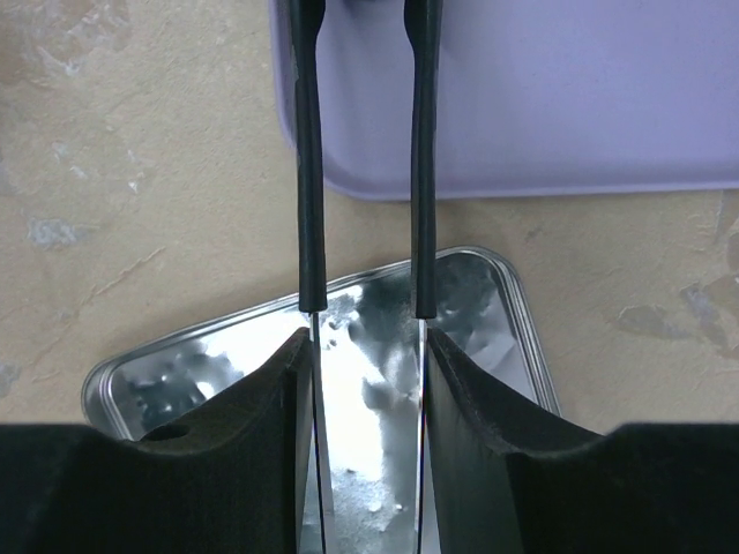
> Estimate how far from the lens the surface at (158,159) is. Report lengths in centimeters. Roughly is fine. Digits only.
19
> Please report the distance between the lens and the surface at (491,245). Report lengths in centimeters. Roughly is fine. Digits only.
20
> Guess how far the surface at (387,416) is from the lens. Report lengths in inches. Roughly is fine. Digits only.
8
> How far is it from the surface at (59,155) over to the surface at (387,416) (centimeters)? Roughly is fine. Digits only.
17
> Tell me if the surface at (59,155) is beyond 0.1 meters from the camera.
yes
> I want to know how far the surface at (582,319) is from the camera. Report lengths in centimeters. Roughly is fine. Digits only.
21
